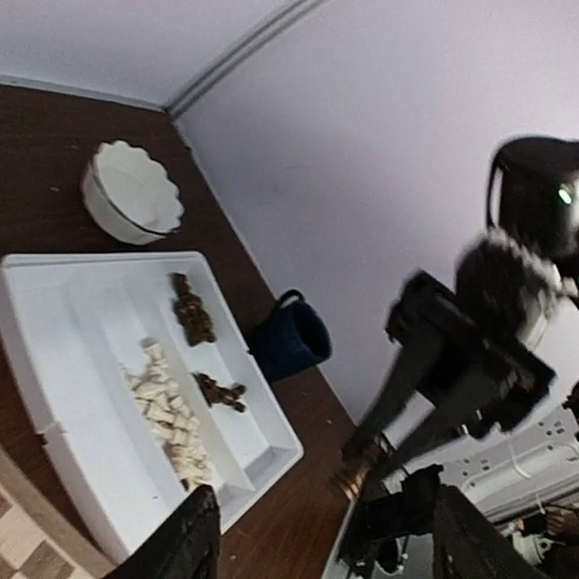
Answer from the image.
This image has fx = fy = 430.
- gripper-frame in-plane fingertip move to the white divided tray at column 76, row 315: 22.7 cm left, 7.9 cm down
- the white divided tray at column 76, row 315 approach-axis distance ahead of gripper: 23.7 cm
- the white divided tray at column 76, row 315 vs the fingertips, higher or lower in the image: higher
